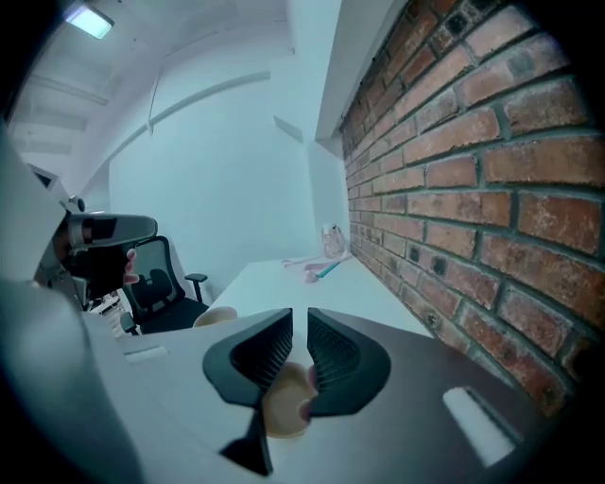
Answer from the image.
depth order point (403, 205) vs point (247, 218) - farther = Point (247, 218)
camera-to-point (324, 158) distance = 28.9 inches
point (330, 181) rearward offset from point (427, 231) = 20.4 inches
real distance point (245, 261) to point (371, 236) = 33.4 inches
